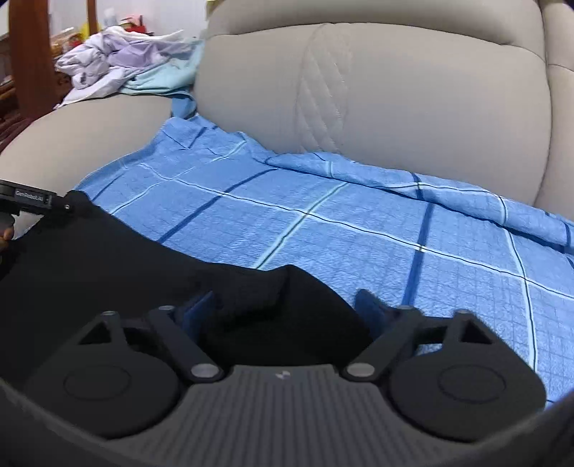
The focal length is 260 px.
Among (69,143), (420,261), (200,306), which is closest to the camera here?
(200,306)

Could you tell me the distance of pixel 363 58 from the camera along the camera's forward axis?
30.4 centimetres

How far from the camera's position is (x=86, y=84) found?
0.448 meters

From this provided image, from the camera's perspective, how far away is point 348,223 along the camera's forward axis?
0.234 meters

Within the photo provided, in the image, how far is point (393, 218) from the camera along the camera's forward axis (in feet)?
0.783

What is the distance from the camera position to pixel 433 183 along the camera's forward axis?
10.50 inches

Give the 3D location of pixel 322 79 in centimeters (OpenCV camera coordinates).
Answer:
(5.7, -21.3, 34.1)

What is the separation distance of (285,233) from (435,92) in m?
0.263

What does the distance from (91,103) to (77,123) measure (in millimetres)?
69

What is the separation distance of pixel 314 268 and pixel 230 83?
0.415m

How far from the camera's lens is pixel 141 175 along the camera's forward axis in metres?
0.350

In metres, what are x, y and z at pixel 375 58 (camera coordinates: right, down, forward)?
(0.124, -0.230, 0.296)

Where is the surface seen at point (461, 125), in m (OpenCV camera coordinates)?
(0.221, -0.129, 0.265)

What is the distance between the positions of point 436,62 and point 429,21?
3.36 inches

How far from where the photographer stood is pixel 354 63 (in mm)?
312

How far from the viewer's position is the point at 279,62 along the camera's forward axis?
37.6 centimetres

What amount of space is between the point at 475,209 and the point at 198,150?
412mm

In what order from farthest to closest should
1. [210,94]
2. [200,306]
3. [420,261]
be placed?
[210,94] > [420,261] > [200,306]

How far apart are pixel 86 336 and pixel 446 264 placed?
22.3cm

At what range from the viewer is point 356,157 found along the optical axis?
1.139 feet

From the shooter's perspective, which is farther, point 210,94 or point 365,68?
point 210,94

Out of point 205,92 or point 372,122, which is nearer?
point 372,122

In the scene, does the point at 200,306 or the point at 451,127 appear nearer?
the point at 200,306
